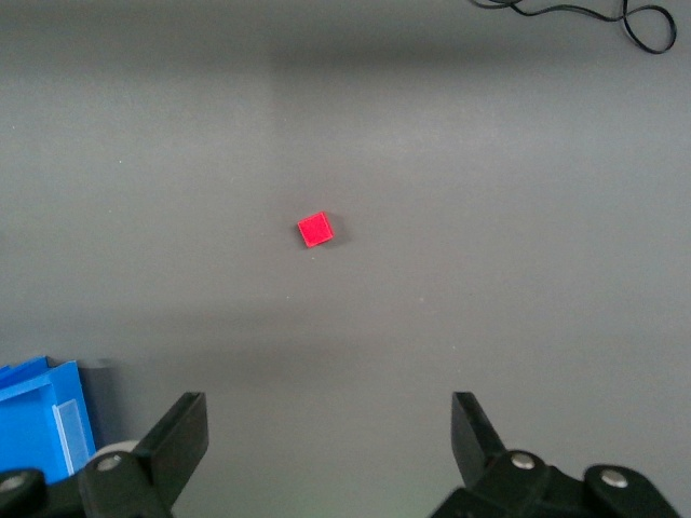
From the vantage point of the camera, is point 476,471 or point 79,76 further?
point 79,76

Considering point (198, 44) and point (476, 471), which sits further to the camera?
point (198, 44)

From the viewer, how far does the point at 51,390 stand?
0.548 m

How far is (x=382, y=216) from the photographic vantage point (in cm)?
58.4

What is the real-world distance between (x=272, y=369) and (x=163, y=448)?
514mm

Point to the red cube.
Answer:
[315, 229]

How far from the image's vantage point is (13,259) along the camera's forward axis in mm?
594

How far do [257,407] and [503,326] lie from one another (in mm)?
384

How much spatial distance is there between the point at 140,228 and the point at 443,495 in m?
0.606

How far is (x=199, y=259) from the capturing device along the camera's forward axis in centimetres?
59.3

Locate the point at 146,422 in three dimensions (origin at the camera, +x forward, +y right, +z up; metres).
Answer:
(0.627, -0.305, -0.245)

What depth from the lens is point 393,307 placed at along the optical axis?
60.3 cm

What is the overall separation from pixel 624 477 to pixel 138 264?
0.619 meters

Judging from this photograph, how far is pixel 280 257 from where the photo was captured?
593 mm

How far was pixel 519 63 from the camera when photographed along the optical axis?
1.806 feet

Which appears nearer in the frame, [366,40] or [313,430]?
[366,40]

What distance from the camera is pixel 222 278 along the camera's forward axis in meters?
0.597

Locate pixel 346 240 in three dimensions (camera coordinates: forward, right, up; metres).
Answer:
(0.588, -0.003, 0.029)
